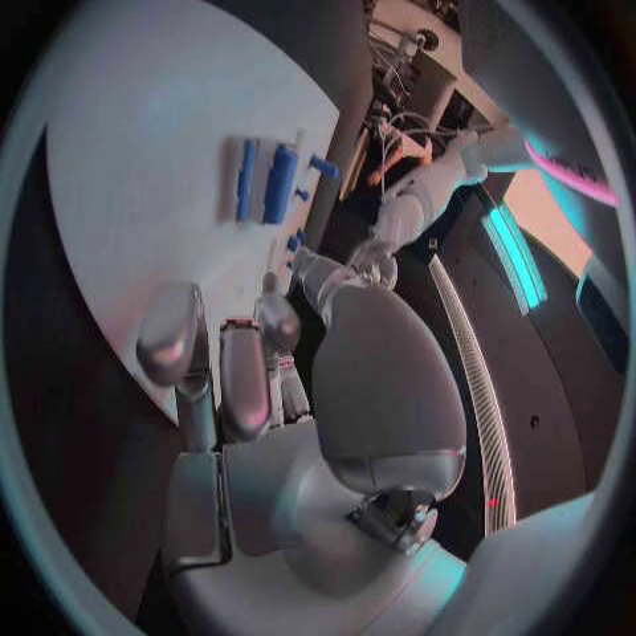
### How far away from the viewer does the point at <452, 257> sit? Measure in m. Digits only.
1.970

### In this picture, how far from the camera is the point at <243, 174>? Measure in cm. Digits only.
11.1

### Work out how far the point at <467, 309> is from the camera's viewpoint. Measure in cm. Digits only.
159.5

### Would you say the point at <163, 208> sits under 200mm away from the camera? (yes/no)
yes

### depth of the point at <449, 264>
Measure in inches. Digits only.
78.8

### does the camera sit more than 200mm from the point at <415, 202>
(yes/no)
yes

